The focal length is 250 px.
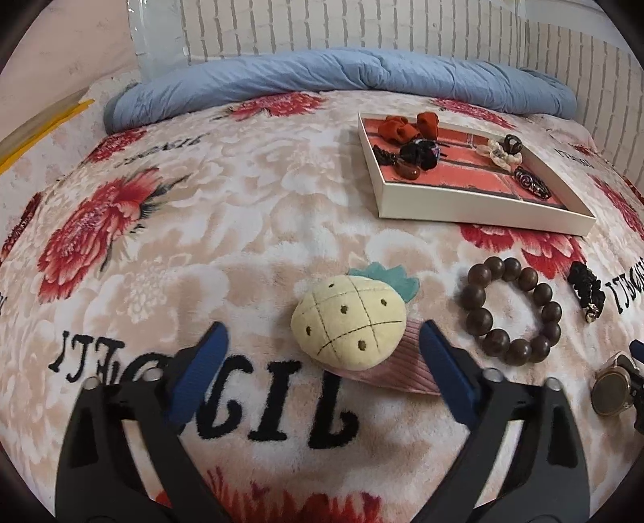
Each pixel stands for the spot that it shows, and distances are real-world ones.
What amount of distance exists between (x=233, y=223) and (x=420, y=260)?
16.3cm

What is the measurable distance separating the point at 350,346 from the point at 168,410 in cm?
7.8

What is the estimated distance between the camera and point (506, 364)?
0.390 ft

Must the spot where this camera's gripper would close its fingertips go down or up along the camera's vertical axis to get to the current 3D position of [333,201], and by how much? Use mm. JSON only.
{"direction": "up", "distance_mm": 86}

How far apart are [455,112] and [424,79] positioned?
0.199m

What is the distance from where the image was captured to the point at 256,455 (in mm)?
91

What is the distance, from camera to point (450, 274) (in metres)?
0.172

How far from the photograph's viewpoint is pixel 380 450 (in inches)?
3.77

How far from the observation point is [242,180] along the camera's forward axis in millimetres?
269

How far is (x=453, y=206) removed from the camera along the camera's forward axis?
0.632 feet

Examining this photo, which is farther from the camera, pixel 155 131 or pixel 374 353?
pixel 155 131

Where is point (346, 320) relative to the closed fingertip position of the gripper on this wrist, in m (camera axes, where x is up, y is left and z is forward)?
(0.006, -0.012, -0.020)

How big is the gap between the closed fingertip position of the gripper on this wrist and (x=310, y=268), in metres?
0.054

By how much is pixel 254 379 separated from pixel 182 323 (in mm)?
67

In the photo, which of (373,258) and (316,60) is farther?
(316,60)

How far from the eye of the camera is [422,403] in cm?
11.2

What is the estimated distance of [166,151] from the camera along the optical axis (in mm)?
379

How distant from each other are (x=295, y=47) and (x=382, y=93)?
575 millimetres

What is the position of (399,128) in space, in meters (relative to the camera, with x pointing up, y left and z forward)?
(0.179, -0.109, 0.305)

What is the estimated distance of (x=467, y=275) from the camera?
171 millimetres

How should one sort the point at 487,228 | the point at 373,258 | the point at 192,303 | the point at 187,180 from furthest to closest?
the point at 187,180, the point at 487,228, the point at 373,258, the point at 192,303

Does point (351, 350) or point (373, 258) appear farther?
point (373, 258)

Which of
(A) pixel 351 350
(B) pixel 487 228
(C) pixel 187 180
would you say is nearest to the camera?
(A) pixel 351 350

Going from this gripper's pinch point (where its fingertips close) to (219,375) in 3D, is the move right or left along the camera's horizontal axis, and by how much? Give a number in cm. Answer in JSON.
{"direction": "left", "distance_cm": 5.9}

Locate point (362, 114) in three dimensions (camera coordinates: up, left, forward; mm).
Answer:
(226, -64, 350)

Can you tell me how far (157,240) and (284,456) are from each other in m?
0.213

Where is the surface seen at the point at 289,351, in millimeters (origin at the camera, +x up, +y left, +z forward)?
(-55, 19, 135)
